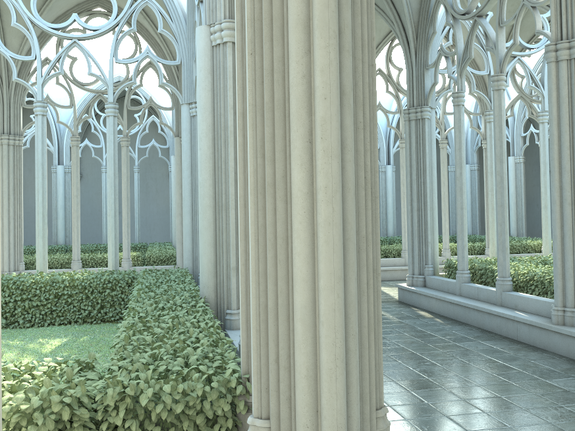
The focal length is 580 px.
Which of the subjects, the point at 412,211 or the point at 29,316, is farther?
the point at 412,211

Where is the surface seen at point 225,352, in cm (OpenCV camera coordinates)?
(-43, 96, 410)

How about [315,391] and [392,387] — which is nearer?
[315,391]

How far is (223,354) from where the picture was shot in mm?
4130

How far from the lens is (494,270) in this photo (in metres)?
10.4

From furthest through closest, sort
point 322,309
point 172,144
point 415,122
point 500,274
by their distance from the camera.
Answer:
point 172,144 → point 415,122 → point 500,274 → point 322,309

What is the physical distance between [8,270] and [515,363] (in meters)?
12.3

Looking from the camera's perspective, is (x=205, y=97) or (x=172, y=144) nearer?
(x=205, y=97)

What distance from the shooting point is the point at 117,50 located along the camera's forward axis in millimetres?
10972

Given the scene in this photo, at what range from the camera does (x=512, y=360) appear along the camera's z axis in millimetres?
7363

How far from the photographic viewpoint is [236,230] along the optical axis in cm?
657

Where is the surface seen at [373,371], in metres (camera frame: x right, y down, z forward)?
(0.44, 0.81, 3.06)

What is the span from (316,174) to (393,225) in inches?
924

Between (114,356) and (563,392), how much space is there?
14.9ft

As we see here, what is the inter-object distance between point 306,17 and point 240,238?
4.23ft

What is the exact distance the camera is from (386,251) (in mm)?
17581

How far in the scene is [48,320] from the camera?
9840 millimetres

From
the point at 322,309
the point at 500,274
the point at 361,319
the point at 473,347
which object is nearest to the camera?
the point at 322,309

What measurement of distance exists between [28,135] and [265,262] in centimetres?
2255

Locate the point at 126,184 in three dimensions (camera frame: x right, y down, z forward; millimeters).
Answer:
(-4294, -824, 15423)

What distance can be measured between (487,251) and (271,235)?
52.5 ft

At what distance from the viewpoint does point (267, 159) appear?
9.68ft

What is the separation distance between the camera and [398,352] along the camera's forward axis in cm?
787
